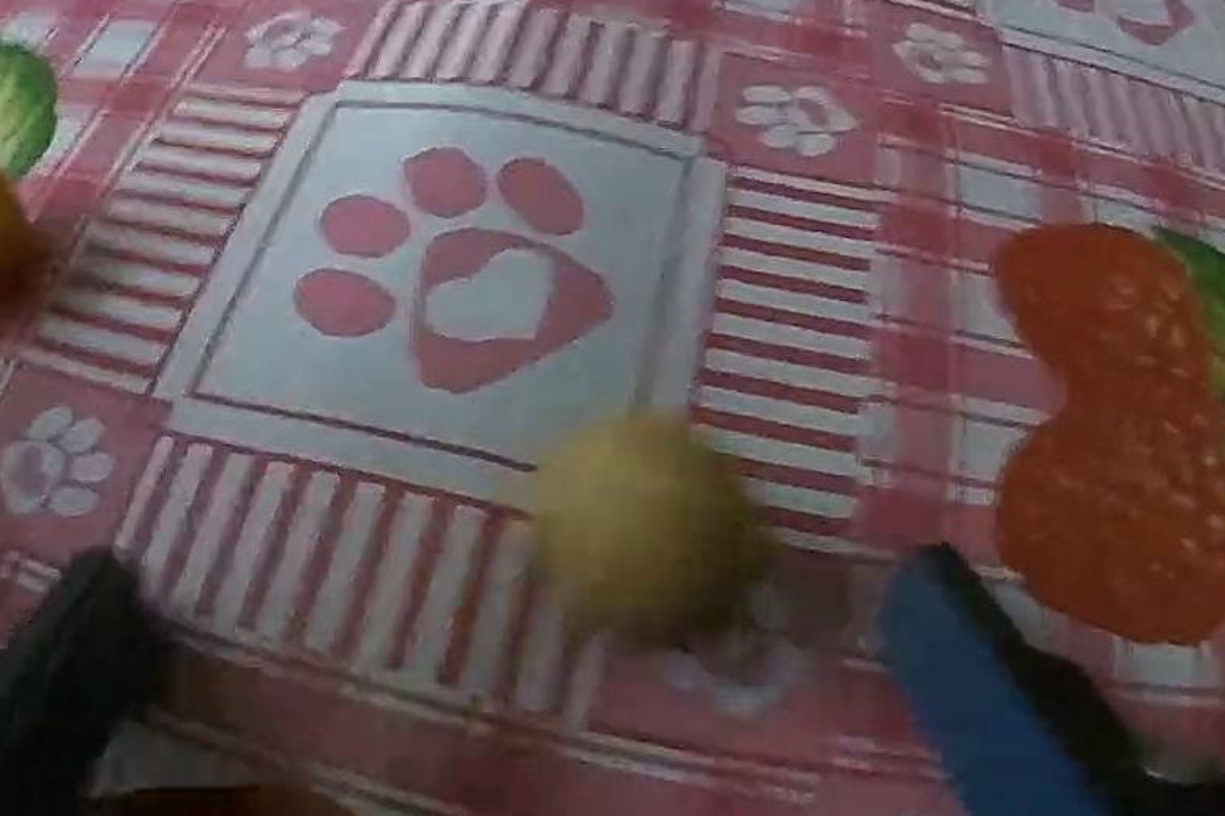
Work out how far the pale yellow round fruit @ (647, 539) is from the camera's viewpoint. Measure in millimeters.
106 millimeters
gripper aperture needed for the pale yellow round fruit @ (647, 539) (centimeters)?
2.6 centimeters
